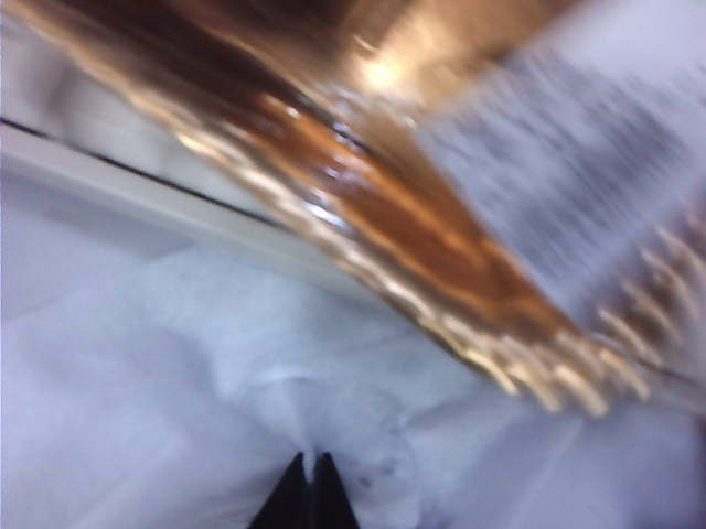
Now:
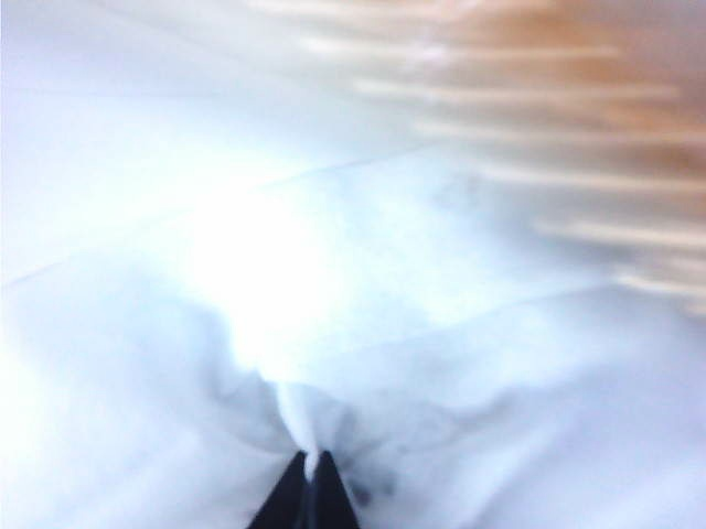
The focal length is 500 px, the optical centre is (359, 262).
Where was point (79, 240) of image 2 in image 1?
out of view
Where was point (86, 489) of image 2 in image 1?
out of view
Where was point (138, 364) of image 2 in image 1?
out of view
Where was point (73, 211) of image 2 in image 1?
out of view
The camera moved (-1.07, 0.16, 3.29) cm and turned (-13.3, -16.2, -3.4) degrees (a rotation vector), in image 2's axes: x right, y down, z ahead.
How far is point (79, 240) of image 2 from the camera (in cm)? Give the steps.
Same point in image 1: out of view, so can't triangulate
Estimated depth ≈ 11.2 cm
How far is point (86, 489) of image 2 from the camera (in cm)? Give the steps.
Same point in image 1: out of view, so can't triangulate
Estimated depth ≈ 10.2 cm
